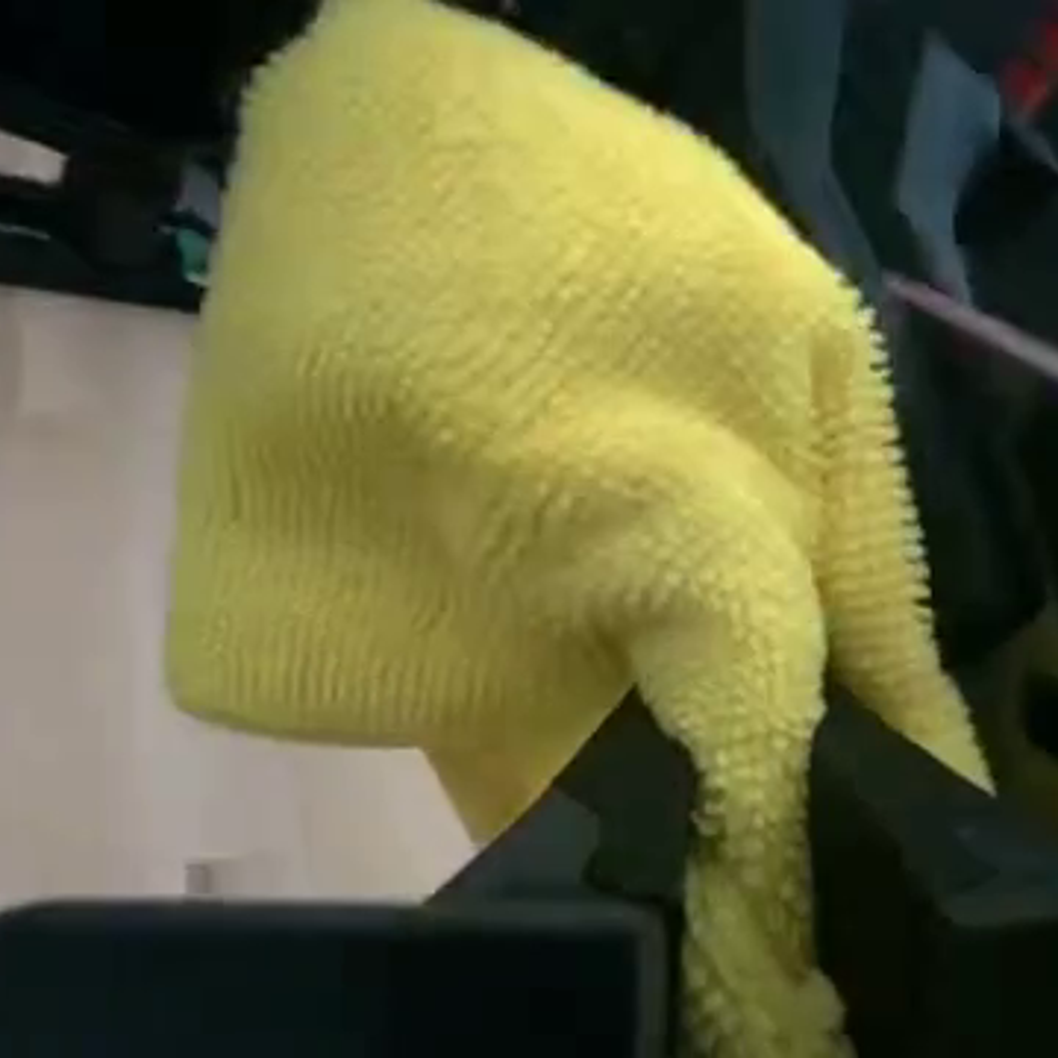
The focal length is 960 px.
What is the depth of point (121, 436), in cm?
45.1
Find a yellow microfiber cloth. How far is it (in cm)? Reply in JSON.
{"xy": [548, 501], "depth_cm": 9.0}
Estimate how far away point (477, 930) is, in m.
0.035
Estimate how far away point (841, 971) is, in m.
0.073
